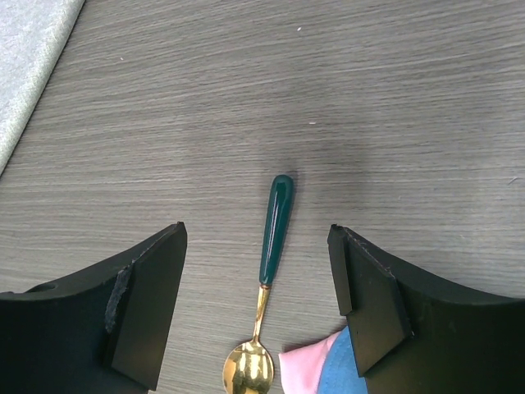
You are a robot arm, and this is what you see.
Q1. Looking at the image, is the blue cloth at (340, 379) situated on the gripper's left or right?
A1. Right

Q2. How long is a straight line from the fingertips to the spoon in inches? No need to be exact. Say it as you would aloud.
A2. Six inches

Q3. What's the distance from my viewpoint to the blue cloth in inches? No need to be exact. Say it as you would aloud.
A3. Eight inches

